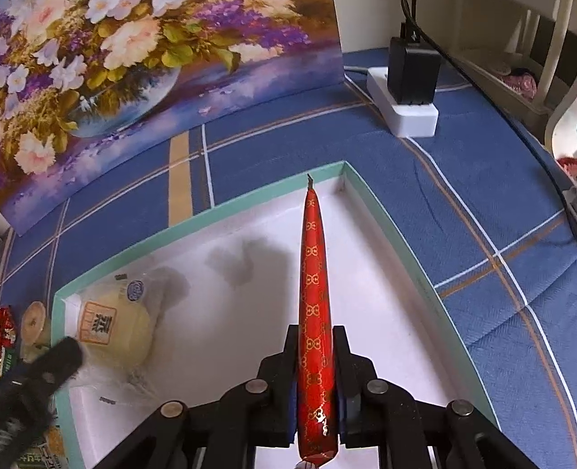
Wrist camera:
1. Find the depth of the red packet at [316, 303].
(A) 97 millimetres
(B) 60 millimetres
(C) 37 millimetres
(A)
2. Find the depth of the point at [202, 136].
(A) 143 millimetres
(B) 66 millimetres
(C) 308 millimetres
(C)
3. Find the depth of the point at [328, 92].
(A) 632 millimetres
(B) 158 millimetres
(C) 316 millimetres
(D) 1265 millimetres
(C)
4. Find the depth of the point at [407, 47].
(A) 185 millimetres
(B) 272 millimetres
(A)
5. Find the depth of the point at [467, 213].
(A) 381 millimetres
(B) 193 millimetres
(B)
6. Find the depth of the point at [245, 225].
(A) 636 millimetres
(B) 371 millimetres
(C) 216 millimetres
(C)
